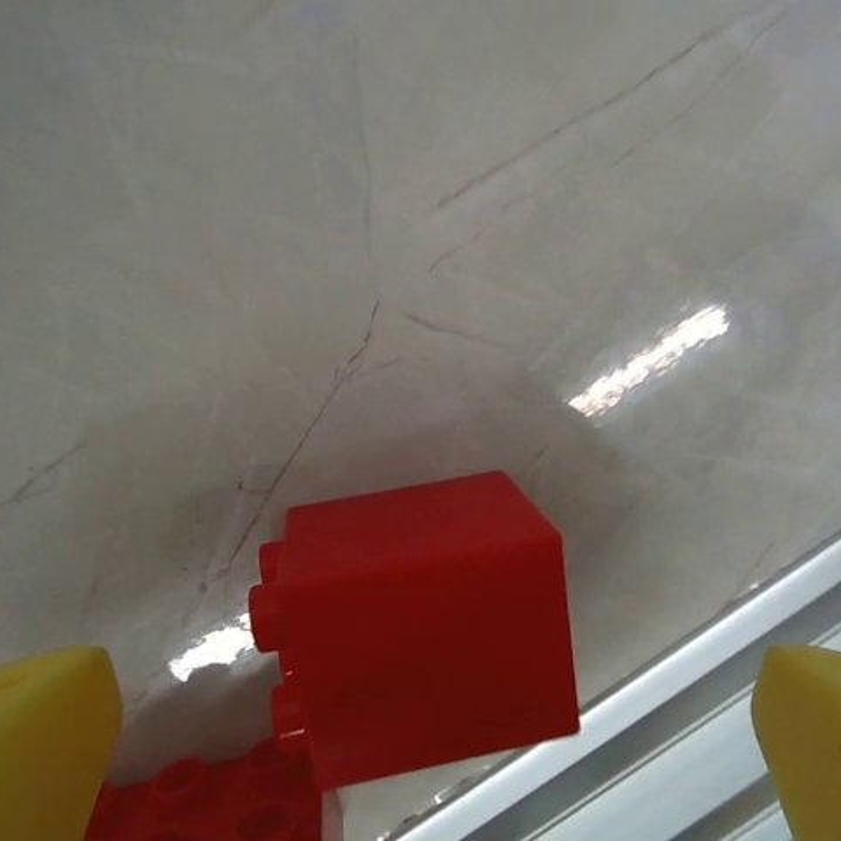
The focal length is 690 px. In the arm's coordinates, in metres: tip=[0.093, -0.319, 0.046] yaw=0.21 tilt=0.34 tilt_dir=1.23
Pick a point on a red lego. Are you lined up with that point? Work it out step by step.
Red lego: pixel (410, 605)
Going straight down, the gripper lands at: (435, 683)
Gap right in the picture: about -0.003 m
Gap up in the picture: about 0.011 m
Picture right, in the arm's axes = (cos(yaw), sin(yaw)) = (cos(0.21), sin(0.21)) = (0.978, 0.208)
Picture up, in the arm's axes = (-sin(yaw), cos(yaw)) = (-0.208, 0.978)
Move = gap right * picture right + gap up * picture up = -0.003 * (0.978, 0.208) + 0.011 * (-0.208, 0.978) = (-0.005, 0.010) m
New position = tip + move = (0.093, -0.319) + (-0.005, 0.010) = (0.088, -0.309) m
Length of the move = sqrt((-0.005)^2 + 0.010^2) = 0.011 m
Lined up (within 0.02 m)? 0.011 < 0.02, so yes
